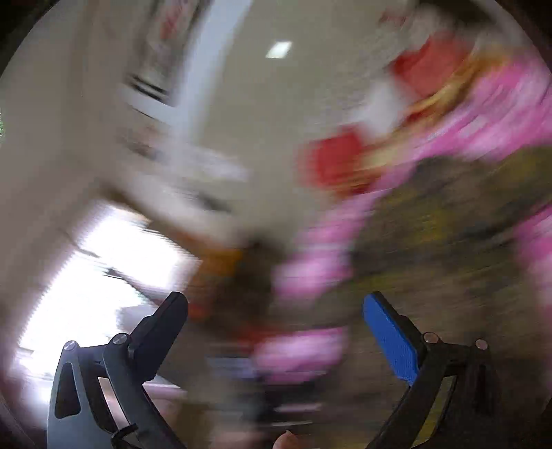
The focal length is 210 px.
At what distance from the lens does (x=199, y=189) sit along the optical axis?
2146 mm

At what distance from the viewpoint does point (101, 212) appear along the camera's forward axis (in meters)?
2.440

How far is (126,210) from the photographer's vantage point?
259.1cm

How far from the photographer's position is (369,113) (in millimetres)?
791

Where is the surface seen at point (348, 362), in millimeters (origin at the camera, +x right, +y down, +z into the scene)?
(141, 256, 345)

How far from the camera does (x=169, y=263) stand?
2.471 metres

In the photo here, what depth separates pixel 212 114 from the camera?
152.8cm

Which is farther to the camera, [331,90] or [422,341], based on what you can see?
[331,90]

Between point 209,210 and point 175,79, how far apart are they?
58.14 inches

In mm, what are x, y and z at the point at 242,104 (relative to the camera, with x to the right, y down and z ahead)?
(-263, -964, 1387)

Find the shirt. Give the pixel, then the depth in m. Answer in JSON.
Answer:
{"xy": [449, 225], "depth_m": 0.276}

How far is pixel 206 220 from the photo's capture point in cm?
244.7

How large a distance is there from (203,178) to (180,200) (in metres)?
0.571

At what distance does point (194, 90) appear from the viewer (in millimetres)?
1418

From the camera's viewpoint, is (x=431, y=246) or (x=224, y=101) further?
(x=224, y=101)

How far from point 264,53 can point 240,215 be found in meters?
1.537

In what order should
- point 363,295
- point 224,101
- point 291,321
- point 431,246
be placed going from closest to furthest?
point 431,246
point 363,295
point 291,321
point 224,101

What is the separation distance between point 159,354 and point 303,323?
22.43 inches
